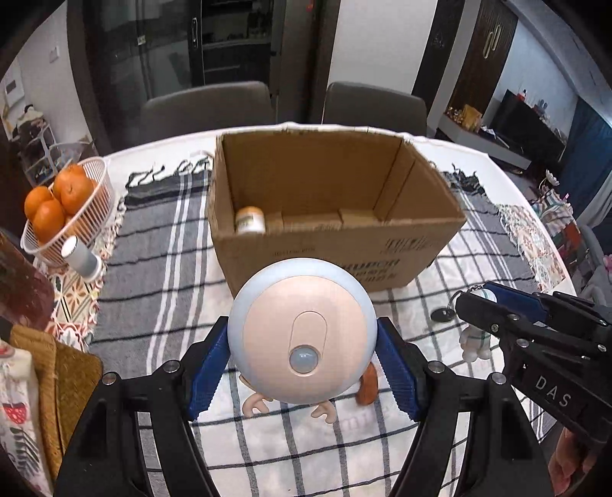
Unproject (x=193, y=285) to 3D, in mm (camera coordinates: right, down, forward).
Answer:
(-146, 34, 288)

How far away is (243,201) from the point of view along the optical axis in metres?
0.309

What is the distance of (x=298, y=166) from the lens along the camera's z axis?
279 millimetres

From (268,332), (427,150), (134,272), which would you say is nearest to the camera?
(268,332)

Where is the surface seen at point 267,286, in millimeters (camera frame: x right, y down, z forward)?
(-15, 11, 98)

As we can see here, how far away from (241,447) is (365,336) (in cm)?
21.6

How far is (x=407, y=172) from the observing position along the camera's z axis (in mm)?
273

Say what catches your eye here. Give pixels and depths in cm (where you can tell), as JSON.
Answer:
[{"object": "open box", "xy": [332, 199], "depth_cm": 34.1}, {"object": "round lamp", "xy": [301, 331], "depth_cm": 9.2}, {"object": "small jar", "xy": [249, 220], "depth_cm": 28.8}, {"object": "black key fob", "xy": [443, 315]}, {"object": "grey cylinder", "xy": [80, 260]}]

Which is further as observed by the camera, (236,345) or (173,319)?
(173,319)

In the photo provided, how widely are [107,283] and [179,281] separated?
0.135m

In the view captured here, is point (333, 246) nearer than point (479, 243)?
Yes

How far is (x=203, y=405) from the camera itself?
0.069m

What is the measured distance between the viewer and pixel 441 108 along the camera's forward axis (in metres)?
2.039

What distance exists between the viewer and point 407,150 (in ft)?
0.851

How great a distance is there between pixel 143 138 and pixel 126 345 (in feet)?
1.809

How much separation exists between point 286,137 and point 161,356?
0.982ft

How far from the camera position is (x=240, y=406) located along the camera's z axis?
0.216m

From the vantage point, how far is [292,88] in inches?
50.76
